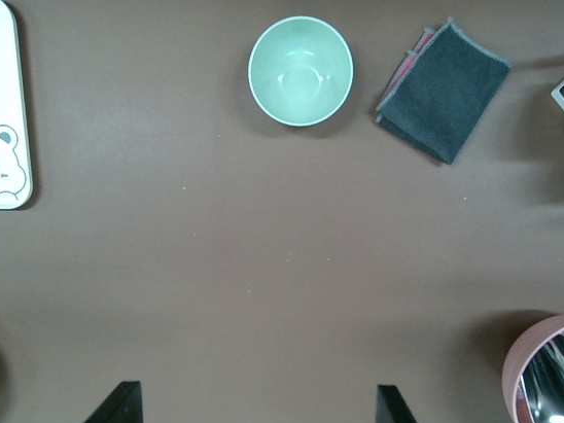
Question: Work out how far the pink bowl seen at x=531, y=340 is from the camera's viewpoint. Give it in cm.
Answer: Somewhere near 47.6 centimetres.

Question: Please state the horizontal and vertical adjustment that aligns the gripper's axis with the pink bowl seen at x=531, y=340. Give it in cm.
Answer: Shift 30.6 centimetres right and 8.6 centimetres down.

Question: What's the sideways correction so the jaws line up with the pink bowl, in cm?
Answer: For the pink bowl: 30.6 centimetres right.

